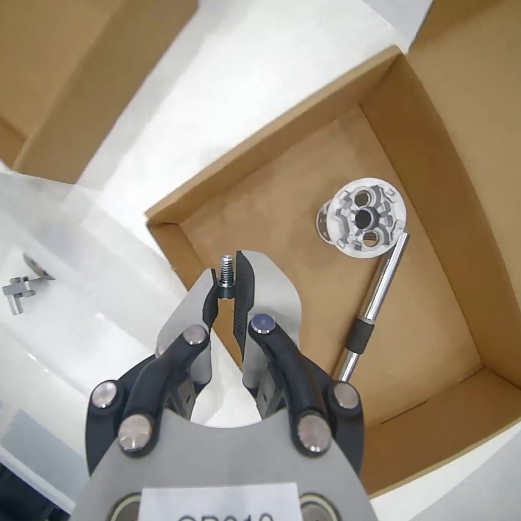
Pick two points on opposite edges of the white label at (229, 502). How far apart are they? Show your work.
True span ≈ 3.2 cm
Opposite edges: (140, 502), (299, 502)
Span in the image = 299 - 140 = 159 px
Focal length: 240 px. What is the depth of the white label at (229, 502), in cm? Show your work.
Distance = focal length · true span / span in the image = 240 · 3.2 / 159 = 4.8 cm
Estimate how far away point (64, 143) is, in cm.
19.4
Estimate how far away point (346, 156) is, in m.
0.218
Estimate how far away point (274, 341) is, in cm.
8.2
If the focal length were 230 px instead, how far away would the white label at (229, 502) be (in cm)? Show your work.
Distance = focal length · true span / span in the image = 230 · 3.2 / 159 = 4.6 cm
